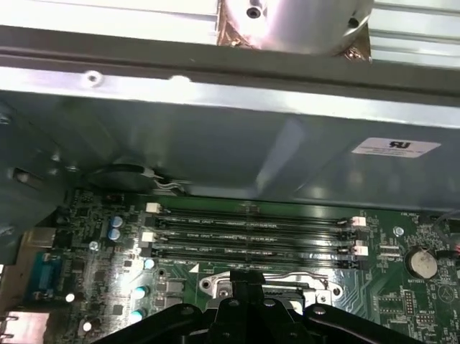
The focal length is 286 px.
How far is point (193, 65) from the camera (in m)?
0.077
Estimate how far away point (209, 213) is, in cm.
21.6
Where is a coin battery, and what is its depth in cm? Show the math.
Location: (420, 262)
Opposite edges: (410, 274), (431, 253)
Apparent span = sqrt((431 - 410)^2 + (274 - 253)^2) = 30 px
Real span: about 2.3 cm
Distance from the camera = focal length * real span / apparent span = 286 * 2.3 / 30 = 21.9 cm
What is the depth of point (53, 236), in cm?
18.2
